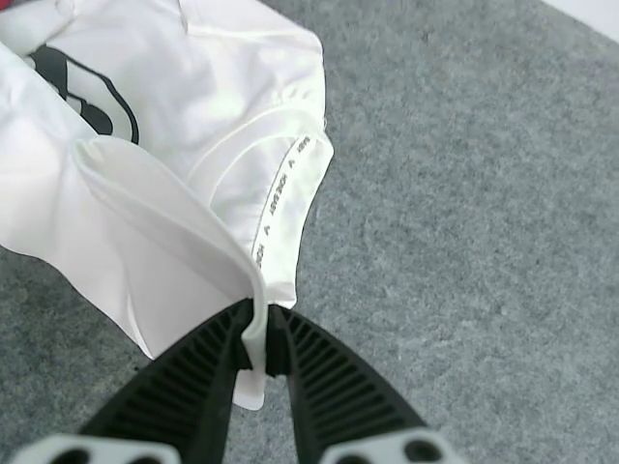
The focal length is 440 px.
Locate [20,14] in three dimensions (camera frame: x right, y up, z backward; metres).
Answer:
(-0.164, 0.124, -0.256)

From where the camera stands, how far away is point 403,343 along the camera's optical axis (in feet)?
0.822

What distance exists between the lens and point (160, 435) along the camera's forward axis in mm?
80

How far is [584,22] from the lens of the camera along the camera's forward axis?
342 millimetres

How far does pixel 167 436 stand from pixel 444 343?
0.206 m

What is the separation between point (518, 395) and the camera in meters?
0.253

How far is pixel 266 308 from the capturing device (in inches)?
4.89

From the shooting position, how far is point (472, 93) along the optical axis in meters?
0.310

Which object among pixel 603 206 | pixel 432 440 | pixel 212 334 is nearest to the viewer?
pixel 432 440

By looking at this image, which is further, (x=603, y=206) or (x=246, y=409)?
(x=603, y=206)

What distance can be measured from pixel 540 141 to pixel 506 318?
12.9cm

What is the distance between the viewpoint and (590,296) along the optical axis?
0.913 ft

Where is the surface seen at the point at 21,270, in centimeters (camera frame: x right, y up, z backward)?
(-14.8, -2.2, -23.3)

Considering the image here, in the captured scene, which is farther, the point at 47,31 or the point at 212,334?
the point at 47,31

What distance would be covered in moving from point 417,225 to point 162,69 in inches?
6.90

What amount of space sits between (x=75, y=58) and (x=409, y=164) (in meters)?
0.207

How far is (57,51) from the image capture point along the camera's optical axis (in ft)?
0.800

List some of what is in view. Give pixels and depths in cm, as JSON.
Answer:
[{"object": "white shirt", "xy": [175, 144], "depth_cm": 23.0}]
